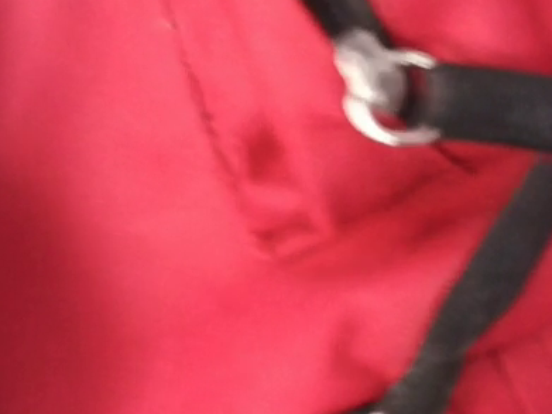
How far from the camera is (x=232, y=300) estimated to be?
5.78 inches

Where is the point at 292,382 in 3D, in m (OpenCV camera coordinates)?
(0.003, 0.034, 0.137)

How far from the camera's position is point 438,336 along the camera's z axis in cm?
12.6

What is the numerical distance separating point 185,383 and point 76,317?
0.03 metres

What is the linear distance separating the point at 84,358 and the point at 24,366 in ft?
0.05

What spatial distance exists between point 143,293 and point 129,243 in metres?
0.01

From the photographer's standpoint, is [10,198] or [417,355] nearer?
[417,355]

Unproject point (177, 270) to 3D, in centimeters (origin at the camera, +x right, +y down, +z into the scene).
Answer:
(-2.1, 1.3, 15.2)

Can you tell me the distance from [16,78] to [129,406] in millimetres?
78

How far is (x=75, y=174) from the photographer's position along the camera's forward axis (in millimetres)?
158

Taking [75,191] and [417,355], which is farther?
[75,191]

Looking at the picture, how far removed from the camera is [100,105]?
0.516ft

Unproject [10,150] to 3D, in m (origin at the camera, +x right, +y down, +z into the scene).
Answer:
(-0.061, -0.013, 0.161)

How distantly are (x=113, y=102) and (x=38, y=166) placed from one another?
0.91 inches

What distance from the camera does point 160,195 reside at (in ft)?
0.50

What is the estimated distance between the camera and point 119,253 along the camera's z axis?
0.15 meters

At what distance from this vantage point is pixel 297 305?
5.47 inches

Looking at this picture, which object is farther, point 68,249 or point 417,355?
point 68,249

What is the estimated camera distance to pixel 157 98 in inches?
6.03

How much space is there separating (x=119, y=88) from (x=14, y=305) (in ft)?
0.18

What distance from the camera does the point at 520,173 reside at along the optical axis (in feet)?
0.42
